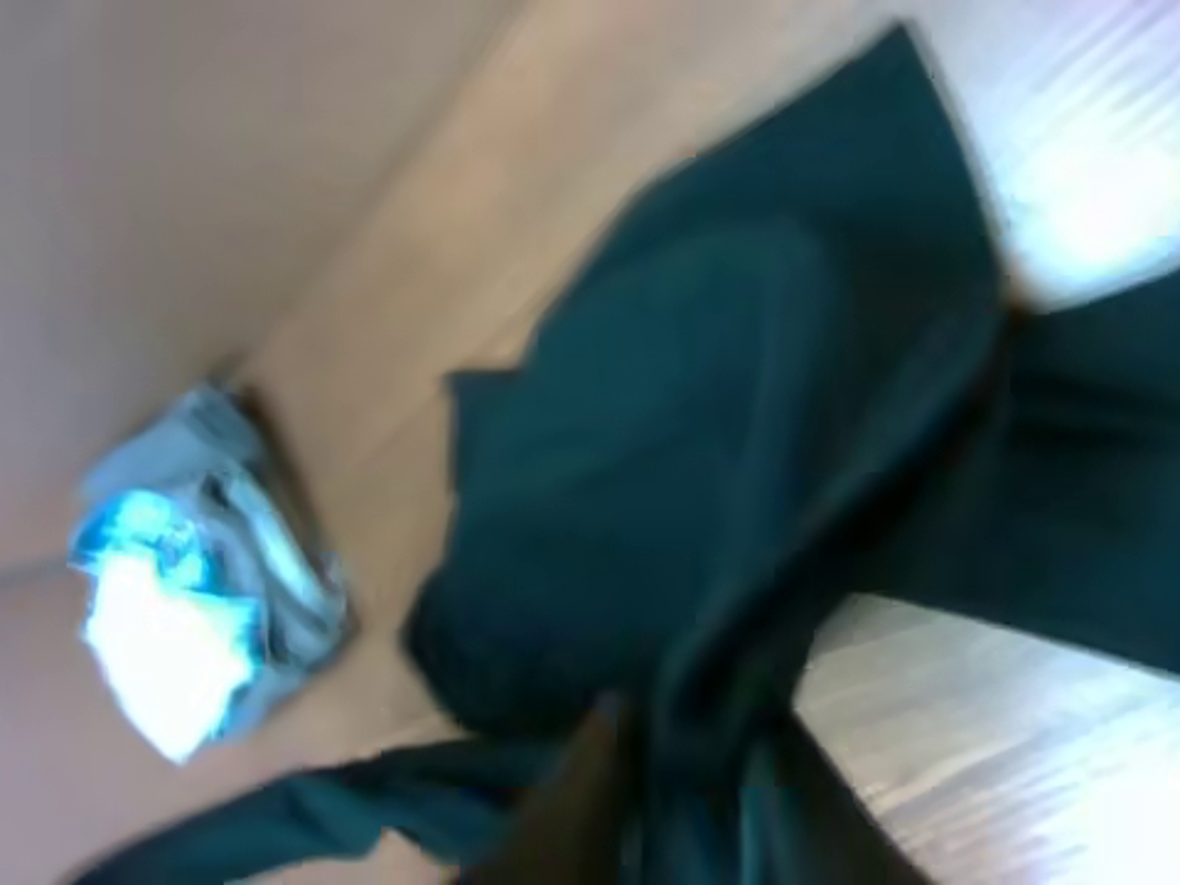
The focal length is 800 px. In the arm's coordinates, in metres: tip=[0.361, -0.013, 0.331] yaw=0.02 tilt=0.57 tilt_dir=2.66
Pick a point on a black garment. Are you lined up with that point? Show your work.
Black garment: at (1156, 475)
Where the gripper would land: (1036, 415)
Gap right in the picture: about 0.052 m
Gap up in the picture: about -0.023 m
Picture right, in the arm's axes = (cos(yaw), sin(yaw)) = (cos(0.02), sin(0.02)) = (1.000, 0.020)
Picture up, in the arm's axes = (-sin(yaw), cos(yaw)) = (-0.020, 1.000)
Move = gap right * picture right + gap up * picture up = 0.052 * (1.000, 0.020) + (-0.023) * (-0.020, 1.000) = (0.052, -0.022) m
Target = tip + move = (0.361, -0.013) + (0.052, -0.022) = (0.413, -0.035) m
Length of the move = sqrt(0.052^2 + (-0.022)^2) = 0.056 m
Lined up (within 0.02 m)? 0.056 >= 0.02, so no
